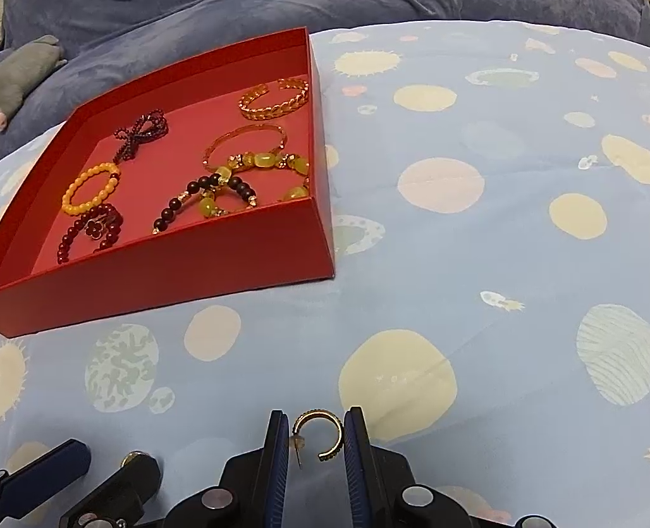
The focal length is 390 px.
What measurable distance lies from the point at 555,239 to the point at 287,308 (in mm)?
137

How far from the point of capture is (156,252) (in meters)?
0.158

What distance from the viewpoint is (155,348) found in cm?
17.8

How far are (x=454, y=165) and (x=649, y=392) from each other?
0.520ft

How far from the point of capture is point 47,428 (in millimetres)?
160

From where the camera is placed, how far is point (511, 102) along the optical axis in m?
0.256

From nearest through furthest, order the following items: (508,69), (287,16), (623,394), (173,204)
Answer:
(623,394) → (173,204) → (508,69) → (287,16)

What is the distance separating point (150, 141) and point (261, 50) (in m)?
0.125

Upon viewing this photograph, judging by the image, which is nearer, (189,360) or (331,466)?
(331,466)

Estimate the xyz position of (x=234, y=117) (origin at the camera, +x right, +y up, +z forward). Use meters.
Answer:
(-0.073, 0.123, 0.303)

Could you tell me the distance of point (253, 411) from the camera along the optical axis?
0.149m

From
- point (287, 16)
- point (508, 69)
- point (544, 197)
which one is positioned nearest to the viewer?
point (544, 197)

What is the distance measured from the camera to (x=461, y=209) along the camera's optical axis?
195 mm

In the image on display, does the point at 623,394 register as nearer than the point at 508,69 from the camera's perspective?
Yes

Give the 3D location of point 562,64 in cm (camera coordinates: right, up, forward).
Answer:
(22.7, 20.5, 29.6)

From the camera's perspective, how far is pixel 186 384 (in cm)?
16.2

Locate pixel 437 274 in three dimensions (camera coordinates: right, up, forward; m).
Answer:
(0.051, -0.004, 0.172)

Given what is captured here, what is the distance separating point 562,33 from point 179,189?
469 mm

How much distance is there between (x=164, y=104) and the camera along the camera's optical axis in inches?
13.22

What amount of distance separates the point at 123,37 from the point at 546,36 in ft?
3.798

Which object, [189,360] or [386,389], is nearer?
[386,389]

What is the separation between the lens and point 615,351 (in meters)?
0.131

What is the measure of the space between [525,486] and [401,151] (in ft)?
0.634
